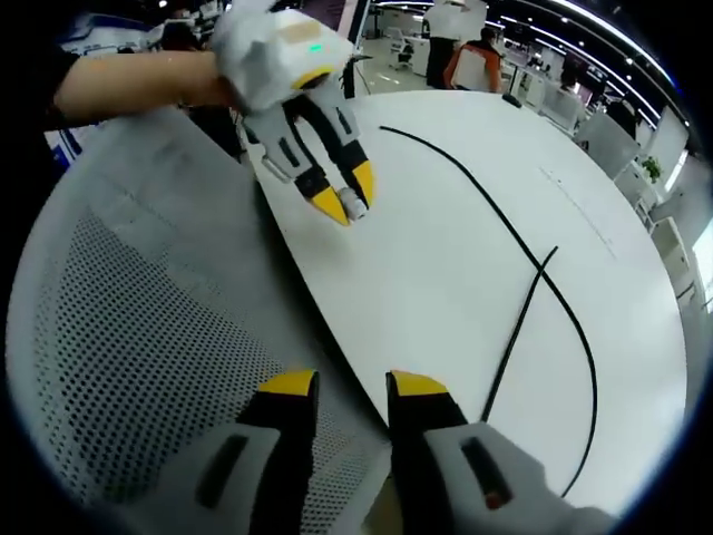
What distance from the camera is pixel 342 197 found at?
20.7 cm

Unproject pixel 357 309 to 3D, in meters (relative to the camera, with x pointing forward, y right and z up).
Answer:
(0.239, 0.000, -0.040)

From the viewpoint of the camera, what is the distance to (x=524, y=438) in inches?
6.28

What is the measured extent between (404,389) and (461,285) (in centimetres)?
20.0

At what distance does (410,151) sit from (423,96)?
371 millimetres

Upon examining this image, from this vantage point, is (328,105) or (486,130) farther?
(486,130)

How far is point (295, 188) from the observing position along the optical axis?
327mm

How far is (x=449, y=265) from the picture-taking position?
0.867ft

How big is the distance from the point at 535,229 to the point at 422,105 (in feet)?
1.476

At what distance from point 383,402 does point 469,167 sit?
15.60 inches

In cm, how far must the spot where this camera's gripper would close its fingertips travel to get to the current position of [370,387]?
8.9

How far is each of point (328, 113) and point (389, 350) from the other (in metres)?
0.221

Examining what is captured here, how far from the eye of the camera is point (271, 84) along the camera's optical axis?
0.320 feet

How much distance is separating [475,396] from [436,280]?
0.136 metres

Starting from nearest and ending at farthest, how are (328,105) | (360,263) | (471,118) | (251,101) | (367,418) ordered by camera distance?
1. (251,101)
2. (328,105)
3. (367,418)
4. (360,263)
5. (471,118)

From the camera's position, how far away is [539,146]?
1.512 ft

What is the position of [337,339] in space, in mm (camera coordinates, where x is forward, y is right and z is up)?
(224, -20, -68)

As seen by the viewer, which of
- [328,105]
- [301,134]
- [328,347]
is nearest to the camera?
[328,105]

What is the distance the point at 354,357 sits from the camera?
215 mm

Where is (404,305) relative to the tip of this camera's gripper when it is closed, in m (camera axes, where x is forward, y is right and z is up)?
(0.115, 0.045, 0.025)

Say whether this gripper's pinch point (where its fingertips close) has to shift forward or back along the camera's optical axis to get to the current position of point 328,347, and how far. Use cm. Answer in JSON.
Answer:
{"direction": "forward", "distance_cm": 10.3}

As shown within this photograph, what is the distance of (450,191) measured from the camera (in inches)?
12.96

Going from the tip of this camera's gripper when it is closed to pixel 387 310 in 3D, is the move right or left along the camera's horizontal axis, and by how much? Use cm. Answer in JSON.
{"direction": "right", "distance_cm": 2.6}

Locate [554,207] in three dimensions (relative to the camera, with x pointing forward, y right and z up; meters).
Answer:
(0.329, 0.385, 0.122)

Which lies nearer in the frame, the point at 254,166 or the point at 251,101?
the point at 251,101

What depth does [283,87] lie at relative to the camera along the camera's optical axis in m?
0.101

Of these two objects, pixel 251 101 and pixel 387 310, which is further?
pixel 387 310
